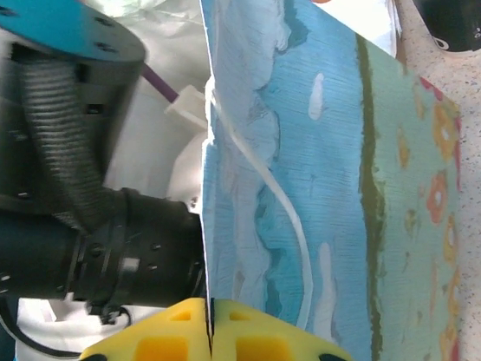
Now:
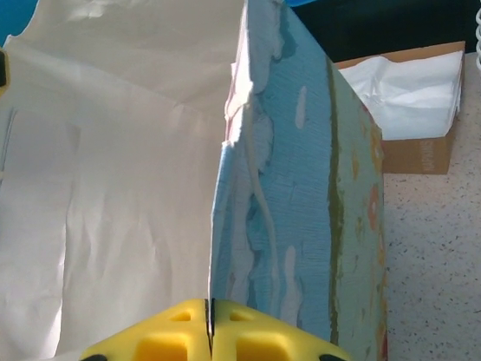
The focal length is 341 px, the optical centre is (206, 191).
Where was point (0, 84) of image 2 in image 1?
moved
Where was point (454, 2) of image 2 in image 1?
out of view
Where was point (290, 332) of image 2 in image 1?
on the gripper
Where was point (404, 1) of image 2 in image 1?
out of view
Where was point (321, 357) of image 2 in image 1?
on the gripper
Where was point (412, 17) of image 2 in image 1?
out of view
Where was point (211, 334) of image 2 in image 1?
on the gripper
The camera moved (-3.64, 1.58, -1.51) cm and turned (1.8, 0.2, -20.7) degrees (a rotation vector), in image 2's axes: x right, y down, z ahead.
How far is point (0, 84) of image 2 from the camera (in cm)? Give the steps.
In image 1: it moved, so can't triangulate
Estimated depth ≈ 13.8 cm
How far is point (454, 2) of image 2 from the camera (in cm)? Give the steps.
In image 1: out of view, so can't triangulate
Estimated depth ≈ 51.5 cm
